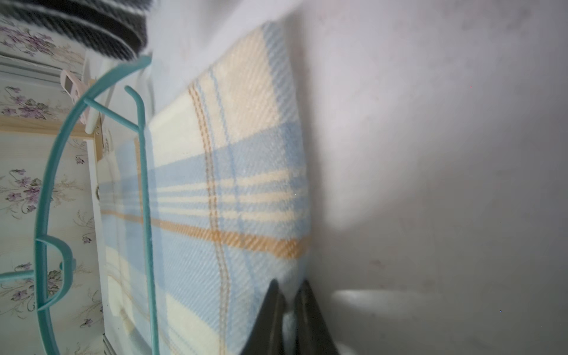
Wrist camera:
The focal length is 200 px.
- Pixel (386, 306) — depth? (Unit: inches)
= 2.9
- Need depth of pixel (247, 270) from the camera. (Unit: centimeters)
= 10.5
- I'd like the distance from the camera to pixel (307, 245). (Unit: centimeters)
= 9.0
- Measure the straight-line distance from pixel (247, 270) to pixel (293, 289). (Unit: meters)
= 0.030
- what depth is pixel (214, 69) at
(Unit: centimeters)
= 10.7
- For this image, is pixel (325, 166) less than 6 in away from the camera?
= yep
